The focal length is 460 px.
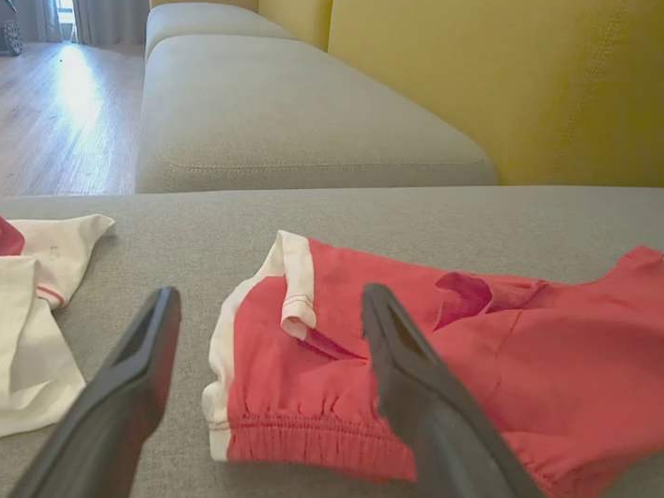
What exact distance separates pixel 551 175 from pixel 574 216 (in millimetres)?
315

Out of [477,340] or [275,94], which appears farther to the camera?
[275,94]

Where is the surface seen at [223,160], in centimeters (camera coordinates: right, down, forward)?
(-15.0, -12.4, 62.8)

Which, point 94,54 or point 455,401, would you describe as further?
point 94,54

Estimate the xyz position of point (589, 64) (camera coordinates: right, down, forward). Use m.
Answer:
(0.356, -0.257, 0.687)

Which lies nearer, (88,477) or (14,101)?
(88,477)

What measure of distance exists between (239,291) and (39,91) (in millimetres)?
2343

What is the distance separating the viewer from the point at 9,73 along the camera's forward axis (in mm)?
2258

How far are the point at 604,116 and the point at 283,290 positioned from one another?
25.76 inches

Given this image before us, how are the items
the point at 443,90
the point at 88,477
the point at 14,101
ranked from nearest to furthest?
the point at 88,477, the point at 443,90, the point at 14,101

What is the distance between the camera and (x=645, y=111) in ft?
2.391

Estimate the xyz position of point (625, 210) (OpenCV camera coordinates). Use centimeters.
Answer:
(30.4, -3.9, 51.7)

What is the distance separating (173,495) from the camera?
0.621ft

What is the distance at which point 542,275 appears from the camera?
36.8 cm

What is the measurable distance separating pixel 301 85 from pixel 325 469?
0.839 meters

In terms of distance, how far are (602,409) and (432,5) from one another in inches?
39.03

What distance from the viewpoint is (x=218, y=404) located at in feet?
0.631

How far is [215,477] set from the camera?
19.9 centimetres

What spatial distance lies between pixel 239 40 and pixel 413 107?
0.712 metres

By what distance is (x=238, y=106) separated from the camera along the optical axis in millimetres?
758

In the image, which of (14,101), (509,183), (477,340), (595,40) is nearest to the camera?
(477,340)

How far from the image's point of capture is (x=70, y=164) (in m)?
1.371

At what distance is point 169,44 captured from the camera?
1.307m
